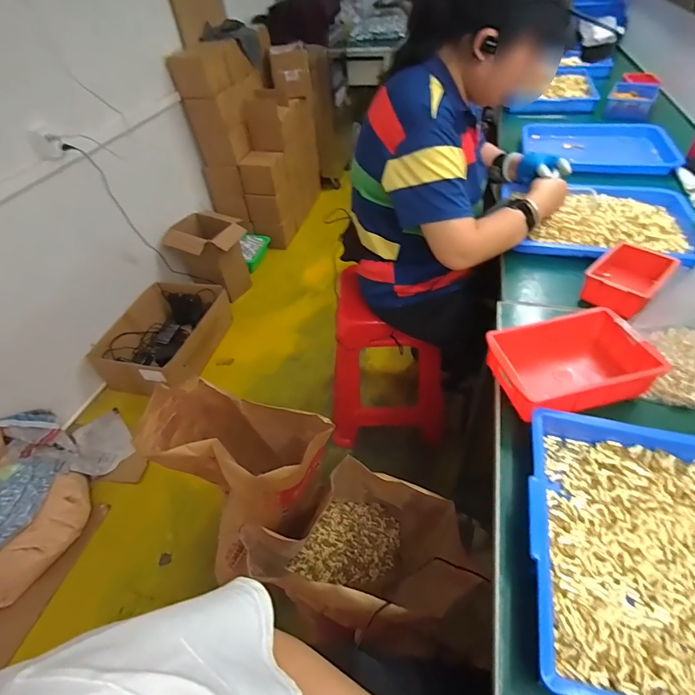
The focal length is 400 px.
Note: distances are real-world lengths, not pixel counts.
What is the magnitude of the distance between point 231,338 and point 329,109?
1683 millimetres

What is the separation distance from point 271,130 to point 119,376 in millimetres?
1512

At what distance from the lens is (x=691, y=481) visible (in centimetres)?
46.6

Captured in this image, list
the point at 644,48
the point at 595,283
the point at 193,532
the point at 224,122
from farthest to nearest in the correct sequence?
the point at 224,122 → the point at 644,48 → the point at 193,532 → the point at 595,283

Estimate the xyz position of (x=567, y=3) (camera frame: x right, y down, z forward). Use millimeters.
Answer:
(361, -563, 656)

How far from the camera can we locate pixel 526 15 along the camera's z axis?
2.158 ft

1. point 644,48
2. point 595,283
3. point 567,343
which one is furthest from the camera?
point 644,48

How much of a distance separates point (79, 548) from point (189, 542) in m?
0.37

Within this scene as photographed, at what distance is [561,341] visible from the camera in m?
0.62

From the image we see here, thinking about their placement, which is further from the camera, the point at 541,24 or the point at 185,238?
the point at 185,238

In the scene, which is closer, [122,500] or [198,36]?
[122,500]

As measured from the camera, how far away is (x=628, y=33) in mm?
1779

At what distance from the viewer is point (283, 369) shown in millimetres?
1821

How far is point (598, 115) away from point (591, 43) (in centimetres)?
91.6

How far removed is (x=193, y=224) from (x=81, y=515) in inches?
53.66

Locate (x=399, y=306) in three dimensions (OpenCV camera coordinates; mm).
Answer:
(137, -108, 1051)

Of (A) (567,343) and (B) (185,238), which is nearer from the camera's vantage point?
(A) (567,343)

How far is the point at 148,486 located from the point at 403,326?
1.07 m

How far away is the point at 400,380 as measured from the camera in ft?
5.38

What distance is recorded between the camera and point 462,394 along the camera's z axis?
134.5 centimetres

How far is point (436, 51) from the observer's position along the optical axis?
0.73 meters

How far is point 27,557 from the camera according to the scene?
1235 mm

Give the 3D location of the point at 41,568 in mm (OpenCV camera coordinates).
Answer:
(-956, 691, 1252)
